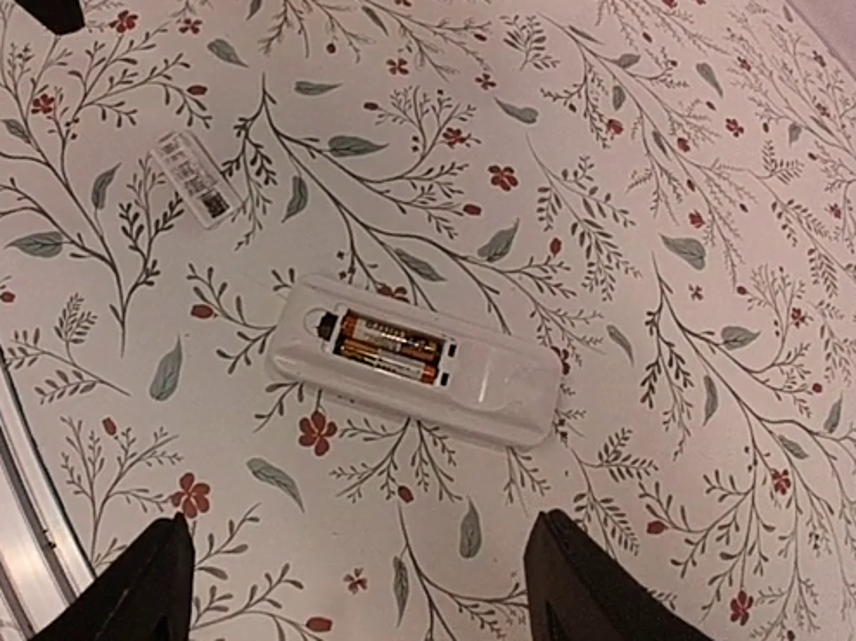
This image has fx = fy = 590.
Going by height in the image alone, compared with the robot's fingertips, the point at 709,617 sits lower.
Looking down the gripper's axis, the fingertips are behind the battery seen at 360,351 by 15 centimeters.
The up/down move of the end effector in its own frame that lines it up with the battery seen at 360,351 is 6 centimeters down.
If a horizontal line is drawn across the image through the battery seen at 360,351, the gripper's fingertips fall below it.
